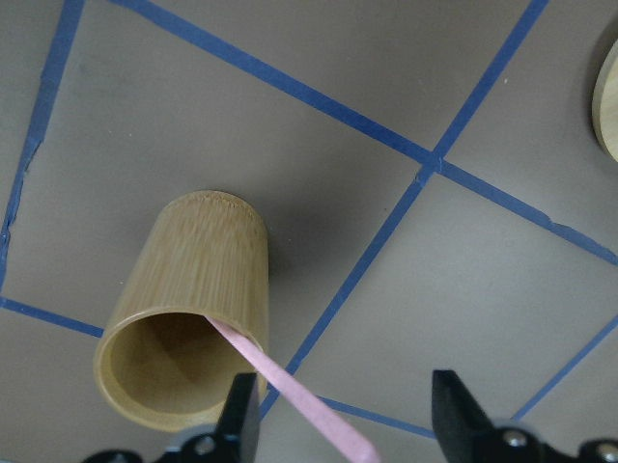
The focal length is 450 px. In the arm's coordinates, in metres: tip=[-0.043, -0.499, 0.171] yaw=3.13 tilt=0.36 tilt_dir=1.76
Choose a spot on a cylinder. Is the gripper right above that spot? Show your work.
Cylinder: pixel (166, 368)
Going straight down, the gripper lands at: (308, 209)
Gap right in the picture ≈ -0.089 m
Gap up in the picture ≈ -0.059 m
Picture right, in the arm's axes = (cos(yaw), sin(yaw)) = (cos(3.13), sin(3.13)) = (-1.000, 0.012)
Picture up, in the arm's axes = (-sin(yaw), cos(yaw)) = (-0.012, -1.000)
Move = gap right × picture right + gap up × picture up = -0.089 × (-1.000, 0.012) + (-0.059) × (-0.012, -1.000) = (0.090, 0.058) m
Target = tip + move = (-0.043, -0.499) + (0.090, 0.058) = (0.047, -0.441) m
Distance to move = √(0.090² + 0.058²) = 0.107 m
Lined up (within 0.02 m)? 0.107 ≥ 0.02, so no
